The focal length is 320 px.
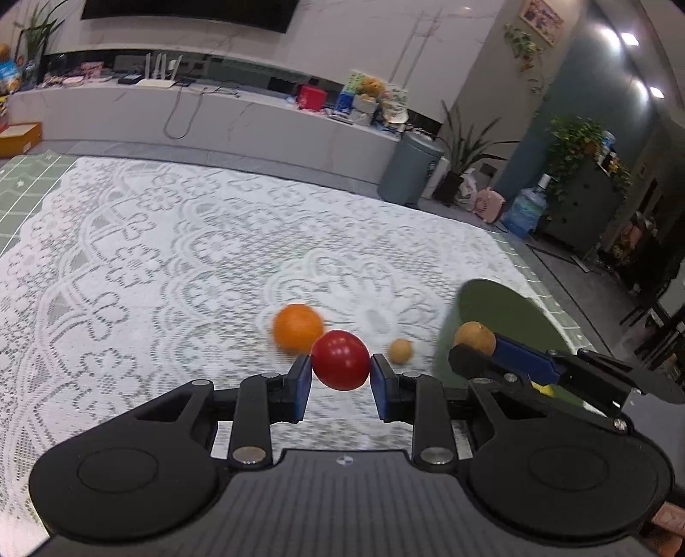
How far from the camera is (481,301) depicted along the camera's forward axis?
363 mm

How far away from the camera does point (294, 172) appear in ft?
5.22

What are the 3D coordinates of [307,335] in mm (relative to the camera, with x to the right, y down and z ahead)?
(-31, 41, 264)

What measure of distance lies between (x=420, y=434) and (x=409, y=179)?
1.73 meters

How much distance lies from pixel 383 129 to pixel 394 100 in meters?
0.21

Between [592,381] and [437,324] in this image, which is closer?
[592,381]

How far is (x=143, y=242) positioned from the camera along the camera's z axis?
30.8 centimetres

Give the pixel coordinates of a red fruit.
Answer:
(341,359)

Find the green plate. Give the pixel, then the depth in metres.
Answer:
[505,313], 0.372 metres

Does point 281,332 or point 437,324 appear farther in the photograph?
point 437,324

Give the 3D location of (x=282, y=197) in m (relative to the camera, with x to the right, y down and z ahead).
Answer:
(-0.098, -0.141, 0.488)

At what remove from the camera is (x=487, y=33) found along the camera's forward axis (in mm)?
1467

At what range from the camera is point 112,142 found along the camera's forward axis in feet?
4.00

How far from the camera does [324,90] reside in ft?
5.41

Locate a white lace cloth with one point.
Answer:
[171,257]

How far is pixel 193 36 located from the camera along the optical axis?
1.17 m

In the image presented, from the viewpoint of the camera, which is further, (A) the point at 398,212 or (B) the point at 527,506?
(A) the point at 398,212

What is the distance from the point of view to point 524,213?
7.341 feet

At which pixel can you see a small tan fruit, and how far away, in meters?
(400,350), 0.308 meters

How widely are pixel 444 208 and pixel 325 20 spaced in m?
1.42

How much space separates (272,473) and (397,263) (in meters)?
0.43
